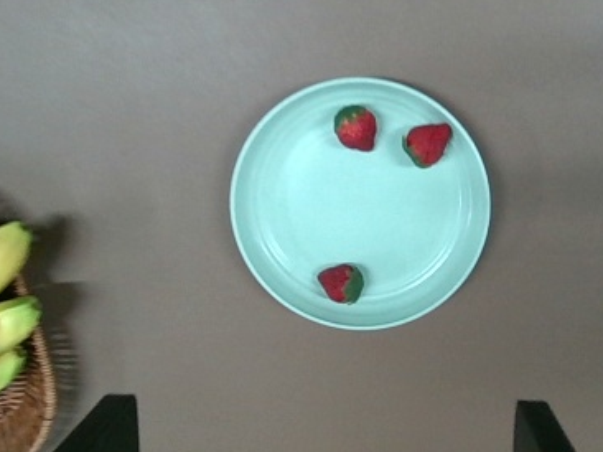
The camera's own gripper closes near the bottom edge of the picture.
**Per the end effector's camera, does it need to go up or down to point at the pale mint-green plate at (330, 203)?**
up

